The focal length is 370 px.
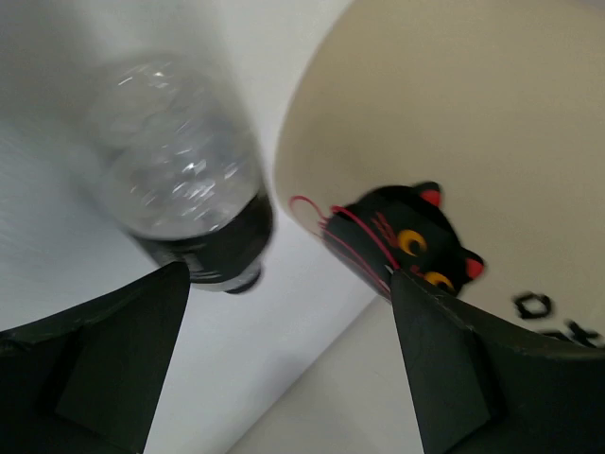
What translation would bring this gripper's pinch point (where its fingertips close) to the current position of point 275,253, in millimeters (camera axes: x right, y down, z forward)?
(-17, 3, 162)

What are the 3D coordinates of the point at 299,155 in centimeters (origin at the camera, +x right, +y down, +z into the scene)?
(-0.2, -4.1, 20.6)

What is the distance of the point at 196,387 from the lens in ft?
1.228

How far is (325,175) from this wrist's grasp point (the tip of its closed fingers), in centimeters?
6.7

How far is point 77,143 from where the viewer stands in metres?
0.138

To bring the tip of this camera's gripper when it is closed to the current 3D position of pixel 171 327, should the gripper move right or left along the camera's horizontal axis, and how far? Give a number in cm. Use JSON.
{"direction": "left", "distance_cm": 4.0}

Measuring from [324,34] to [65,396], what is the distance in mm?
187

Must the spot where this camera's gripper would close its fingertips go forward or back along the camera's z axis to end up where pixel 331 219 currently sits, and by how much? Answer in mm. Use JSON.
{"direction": "forward", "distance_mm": 65}

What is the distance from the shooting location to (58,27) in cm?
11.2

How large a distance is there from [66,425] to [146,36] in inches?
4.85

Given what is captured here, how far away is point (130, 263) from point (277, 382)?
18.55 inches

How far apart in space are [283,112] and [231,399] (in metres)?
0.412

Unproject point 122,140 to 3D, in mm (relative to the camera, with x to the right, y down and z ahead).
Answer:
(-73, -37, 150)

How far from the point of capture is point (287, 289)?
383 mm

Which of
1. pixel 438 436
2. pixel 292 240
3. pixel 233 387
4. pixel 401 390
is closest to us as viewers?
pixel 438 436

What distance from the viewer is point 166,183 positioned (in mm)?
115

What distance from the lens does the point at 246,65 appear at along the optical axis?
6.70 inches

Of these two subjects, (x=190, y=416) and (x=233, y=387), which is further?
(x=233, y=387)

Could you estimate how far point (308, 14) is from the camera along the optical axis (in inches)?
6.93

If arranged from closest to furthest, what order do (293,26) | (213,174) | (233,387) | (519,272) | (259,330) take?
(213,174) < (519,272) < (293,26) < (259,330) < (233,387)

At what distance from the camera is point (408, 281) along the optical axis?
12.4 centimetres

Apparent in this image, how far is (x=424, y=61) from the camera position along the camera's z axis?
165 mm

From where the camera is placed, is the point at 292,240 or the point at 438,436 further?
the point at 292,240

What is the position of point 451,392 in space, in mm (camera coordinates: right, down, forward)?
(36, 39, 88)

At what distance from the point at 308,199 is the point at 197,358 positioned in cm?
20.3

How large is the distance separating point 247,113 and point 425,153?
0.091 m
